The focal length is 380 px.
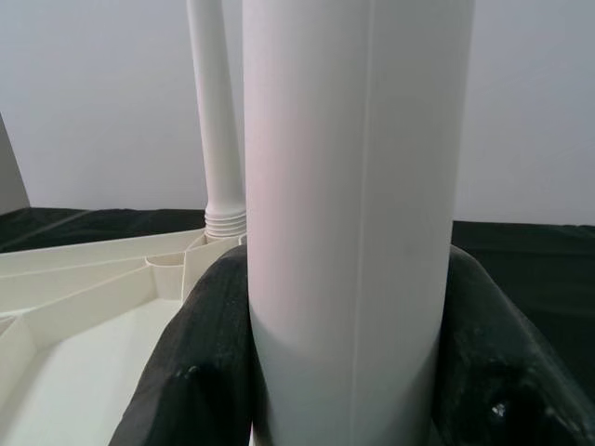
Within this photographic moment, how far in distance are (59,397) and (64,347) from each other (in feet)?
0.16

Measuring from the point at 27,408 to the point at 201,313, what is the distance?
0.712ft

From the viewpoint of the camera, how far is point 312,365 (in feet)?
0.19

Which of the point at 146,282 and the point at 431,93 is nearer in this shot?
the point at 431,93

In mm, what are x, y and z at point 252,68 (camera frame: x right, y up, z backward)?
(-8, 25, -61)

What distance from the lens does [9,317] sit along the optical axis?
0.26m

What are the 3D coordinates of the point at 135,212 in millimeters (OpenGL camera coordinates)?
(-261, 10, -599)

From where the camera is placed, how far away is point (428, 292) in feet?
0.20

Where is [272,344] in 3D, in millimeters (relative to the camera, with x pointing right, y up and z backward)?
(-4, -20, -61)

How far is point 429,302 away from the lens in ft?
0.20

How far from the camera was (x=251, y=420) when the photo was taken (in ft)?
0.22

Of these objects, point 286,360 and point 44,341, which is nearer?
point 286,360

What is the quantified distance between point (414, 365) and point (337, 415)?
15mm

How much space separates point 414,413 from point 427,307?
0.062ft

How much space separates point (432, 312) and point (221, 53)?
0.30 metres

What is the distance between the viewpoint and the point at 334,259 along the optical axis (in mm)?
56

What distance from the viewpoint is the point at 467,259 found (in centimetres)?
7.2

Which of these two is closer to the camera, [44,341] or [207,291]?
[207,291]

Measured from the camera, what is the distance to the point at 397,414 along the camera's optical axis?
6.2cm

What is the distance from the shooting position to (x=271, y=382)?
0.06 metres

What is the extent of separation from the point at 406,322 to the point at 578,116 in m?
0.49
